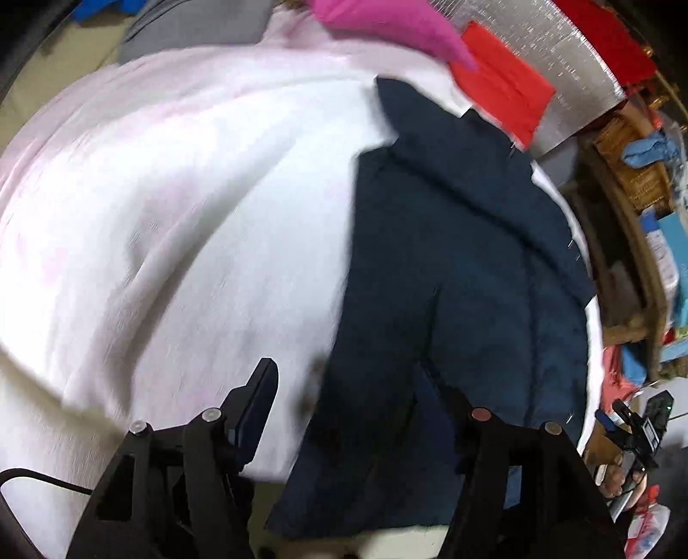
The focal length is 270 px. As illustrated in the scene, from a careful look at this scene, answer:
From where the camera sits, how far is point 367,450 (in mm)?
149

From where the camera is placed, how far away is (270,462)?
0.133 meters

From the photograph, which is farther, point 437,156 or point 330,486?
point 437,156

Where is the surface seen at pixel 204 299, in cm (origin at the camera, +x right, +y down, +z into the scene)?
(-8.4, 0.3, 14.3)

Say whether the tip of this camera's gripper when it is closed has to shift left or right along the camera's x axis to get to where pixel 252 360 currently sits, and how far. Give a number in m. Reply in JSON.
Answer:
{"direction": "left", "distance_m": 0.053}

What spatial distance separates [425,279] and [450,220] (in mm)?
84

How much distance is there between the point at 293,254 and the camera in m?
0.172

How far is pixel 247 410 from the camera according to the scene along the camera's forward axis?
0.077 meters

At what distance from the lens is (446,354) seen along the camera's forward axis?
0.594 feet

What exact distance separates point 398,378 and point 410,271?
0.250 feet

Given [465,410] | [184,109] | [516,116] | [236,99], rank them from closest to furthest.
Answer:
[465,410], [184,109], [236,99], [516,116]

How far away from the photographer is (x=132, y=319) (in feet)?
0.395

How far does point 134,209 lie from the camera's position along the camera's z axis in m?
0.131

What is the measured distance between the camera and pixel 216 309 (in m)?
0.145

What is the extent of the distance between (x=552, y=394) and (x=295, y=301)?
32.5 cm

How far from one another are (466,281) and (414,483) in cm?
16.8

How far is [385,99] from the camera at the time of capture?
9.29 inches

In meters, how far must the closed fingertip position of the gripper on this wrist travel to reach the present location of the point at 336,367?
0.031

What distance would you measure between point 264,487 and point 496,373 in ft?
0.678

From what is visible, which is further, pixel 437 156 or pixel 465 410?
pixel 437 156

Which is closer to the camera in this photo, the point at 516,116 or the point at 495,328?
the point at 495,328

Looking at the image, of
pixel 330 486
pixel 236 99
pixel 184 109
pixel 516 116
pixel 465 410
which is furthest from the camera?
pixel 516 116

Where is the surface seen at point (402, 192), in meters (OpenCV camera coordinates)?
(0.052, -0.090, 0.216)

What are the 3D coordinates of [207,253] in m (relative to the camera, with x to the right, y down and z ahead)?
(-0.086, -0.027, 0.150)

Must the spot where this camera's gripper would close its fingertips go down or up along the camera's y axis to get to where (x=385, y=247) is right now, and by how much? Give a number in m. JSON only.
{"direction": "up", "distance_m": 0.069}

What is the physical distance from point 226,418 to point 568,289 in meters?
0.461

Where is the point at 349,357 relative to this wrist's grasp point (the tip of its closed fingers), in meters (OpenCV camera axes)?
(0.004, 0.004, 0.032)
